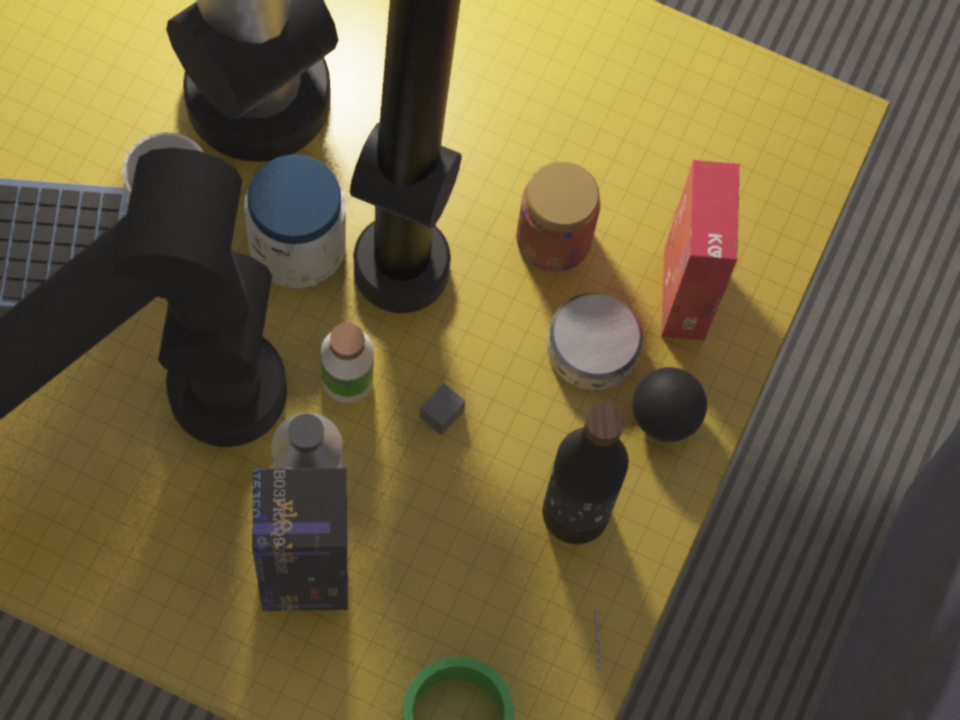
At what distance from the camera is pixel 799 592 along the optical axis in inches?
106.43

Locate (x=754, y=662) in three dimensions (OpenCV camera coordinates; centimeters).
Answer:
(36.1, 39.7, 266.4)

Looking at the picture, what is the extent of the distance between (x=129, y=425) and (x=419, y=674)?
1.152ft

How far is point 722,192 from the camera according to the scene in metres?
1.722

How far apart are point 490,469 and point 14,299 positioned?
0.455 m

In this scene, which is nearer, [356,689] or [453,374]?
[356,689]

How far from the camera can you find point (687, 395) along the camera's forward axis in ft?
5.811

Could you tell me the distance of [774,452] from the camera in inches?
109.31

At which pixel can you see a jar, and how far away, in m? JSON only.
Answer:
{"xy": [296, 220], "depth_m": 1.770}

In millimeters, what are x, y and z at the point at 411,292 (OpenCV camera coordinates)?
(-62, -61, 1826)

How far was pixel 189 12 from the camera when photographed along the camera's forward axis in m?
1.781

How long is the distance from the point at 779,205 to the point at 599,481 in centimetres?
41.4

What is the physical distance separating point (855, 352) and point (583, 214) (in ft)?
3.724

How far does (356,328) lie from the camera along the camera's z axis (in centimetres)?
174.6

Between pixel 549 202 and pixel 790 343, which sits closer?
pixel 549 202

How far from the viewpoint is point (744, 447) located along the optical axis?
2.777 meters

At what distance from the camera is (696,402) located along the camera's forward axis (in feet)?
5.824

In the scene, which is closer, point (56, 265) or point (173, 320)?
point (173, 320)
